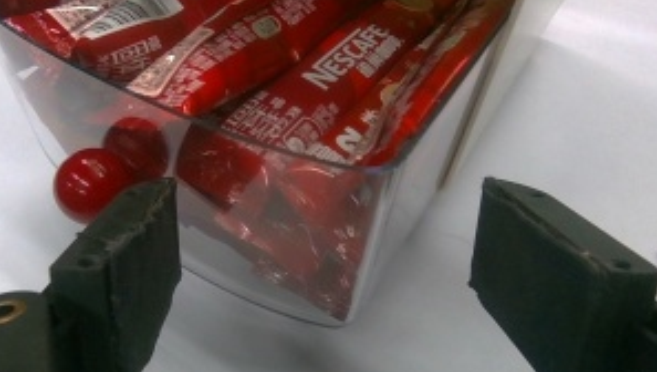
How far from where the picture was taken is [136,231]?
0.073m

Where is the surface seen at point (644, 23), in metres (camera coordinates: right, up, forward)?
(0.174, 0.091, 0.281)

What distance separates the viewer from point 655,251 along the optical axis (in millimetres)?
177

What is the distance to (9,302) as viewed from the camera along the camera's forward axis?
0.062 m

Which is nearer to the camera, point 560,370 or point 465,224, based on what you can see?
point 560,370

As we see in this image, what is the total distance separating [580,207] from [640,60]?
118 millimetres

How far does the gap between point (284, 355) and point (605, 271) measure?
95 mm

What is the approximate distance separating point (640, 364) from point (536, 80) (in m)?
0.192

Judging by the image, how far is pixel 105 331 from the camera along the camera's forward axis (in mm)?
64

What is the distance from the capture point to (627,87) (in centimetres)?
24.0

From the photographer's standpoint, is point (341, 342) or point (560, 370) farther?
point (341, 342)

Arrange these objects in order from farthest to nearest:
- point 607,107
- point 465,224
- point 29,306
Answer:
point 607,107 → point 465,224 → point 29,306

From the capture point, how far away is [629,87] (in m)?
0.240

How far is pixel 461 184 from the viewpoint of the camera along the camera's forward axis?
18.9cm

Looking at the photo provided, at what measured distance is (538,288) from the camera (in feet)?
0.267

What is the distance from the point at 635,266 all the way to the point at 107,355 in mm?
74

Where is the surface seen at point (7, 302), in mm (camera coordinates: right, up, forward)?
(-44, -16, 62)
